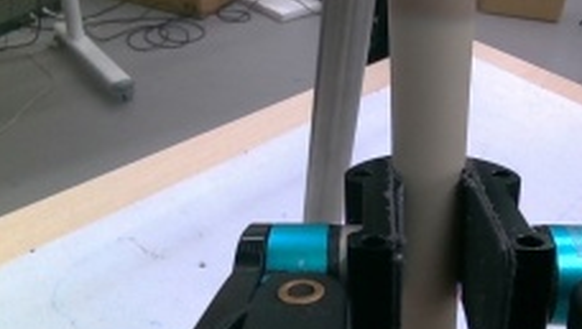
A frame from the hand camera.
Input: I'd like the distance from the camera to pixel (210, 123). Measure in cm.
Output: 177.3 cm
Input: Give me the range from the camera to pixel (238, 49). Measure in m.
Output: 2.212 m
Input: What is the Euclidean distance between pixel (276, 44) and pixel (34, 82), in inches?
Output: 34.1 in
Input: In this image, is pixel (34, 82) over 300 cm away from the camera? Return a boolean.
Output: false
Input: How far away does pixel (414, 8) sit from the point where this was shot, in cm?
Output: 8.8 cm
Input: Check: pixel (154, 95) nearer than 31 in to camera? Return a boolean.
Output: false
